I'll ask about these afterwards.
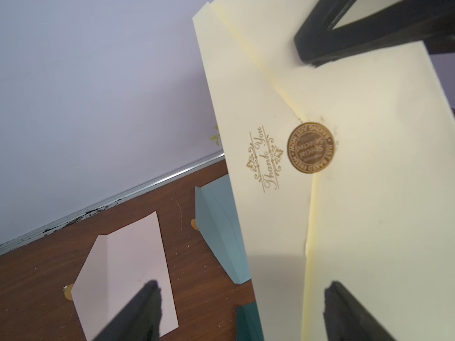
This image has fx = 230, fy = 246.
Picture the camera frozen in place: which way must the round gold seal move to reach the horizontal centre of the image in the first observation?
Left
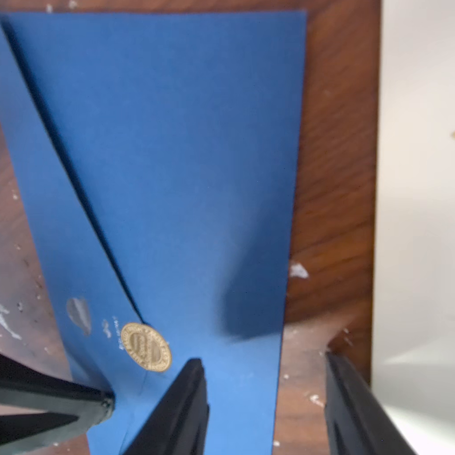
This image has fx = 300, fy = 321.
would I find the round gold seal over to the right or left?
Left
